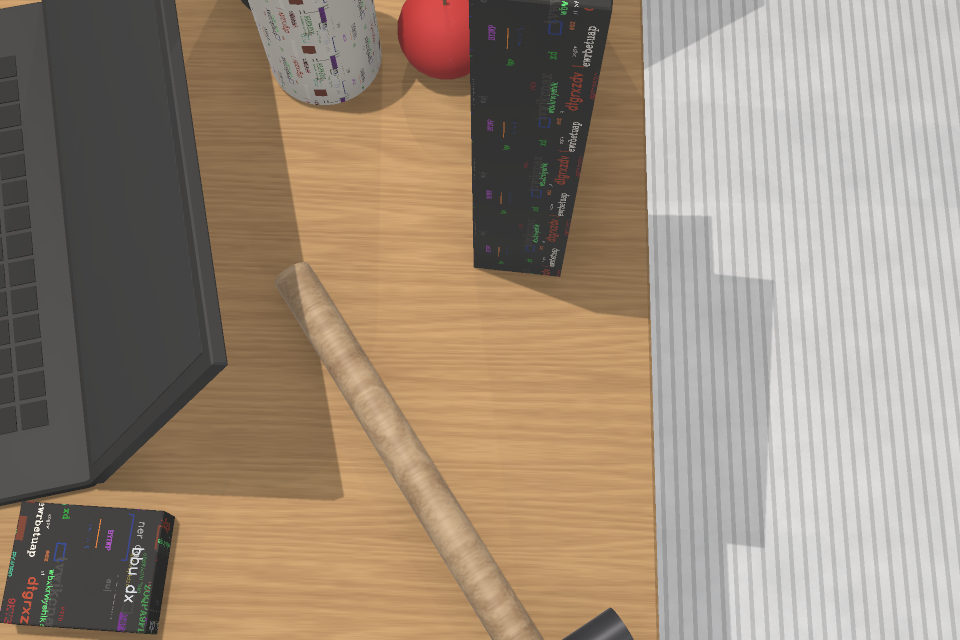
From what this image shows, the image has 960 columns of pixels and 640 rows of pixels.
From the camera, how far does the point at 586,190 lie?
736 mm

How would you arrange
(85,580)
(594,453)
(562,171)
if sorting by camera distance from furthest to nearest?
(594,453) > (85,580) > (562,171)

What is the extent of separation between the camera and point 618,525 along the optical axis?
666mm

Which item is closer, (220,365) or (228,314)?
(220,365)

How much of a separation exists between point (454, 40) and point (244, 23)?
0.541ft

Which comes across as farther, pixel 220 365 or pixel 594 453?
pixel 594 453

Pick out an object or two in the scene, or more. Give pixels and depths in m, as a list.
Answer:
- box (88, 568): 0.634 m

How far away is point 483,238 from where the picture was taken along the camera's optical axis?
669 mm

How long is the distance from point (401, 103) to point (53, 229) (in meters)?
0.243

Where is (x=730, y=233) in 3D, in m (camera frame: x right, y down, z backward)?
(0.321, -0.111, -1.414)

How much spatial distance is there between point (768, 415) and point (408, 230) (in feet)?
2.466

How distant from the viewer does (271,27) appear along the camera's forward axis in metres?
0.671

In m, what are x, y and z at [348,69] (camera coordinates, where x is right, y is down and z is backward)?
(-0.085, -0.163, -0.717)

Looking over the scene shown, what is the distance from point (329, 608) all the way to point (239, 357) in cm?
16.7

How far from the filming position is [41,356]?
68.6 cm

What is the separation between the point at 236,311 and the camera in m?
0.709

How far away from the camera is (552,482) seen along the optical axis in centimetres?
67.5

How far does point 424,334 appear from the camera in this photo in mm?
704
